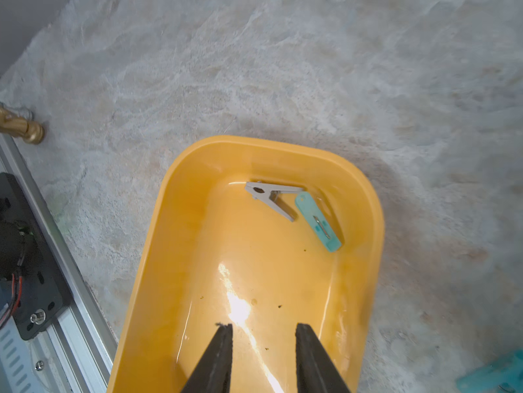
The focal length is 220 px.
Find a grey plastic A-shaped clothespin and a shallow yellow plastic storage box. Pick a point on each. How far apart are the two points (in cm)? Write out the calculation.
Grey plastic A-shaped clothespin: pixel (263, 191), depth ≈ 21.3 cm
Shallow yellow plastic storage box: pixel (244, 268), depth ≈ 21.4 cm
Gap across the image ≈ 7.1 cm
Depth gap = 21.4 − 21.3 = 0.1 cm
Distance = √(gap across the image² + depth gap²) = √(7.1² + 0.1²) = 7.1 cm
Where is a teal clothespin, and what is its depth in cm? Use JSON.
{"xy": [304, 202], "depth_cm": 20.0}
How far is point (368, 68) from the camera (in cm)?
22.0
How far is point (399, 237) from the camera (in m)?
0.19
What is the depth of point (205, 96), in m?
0.26
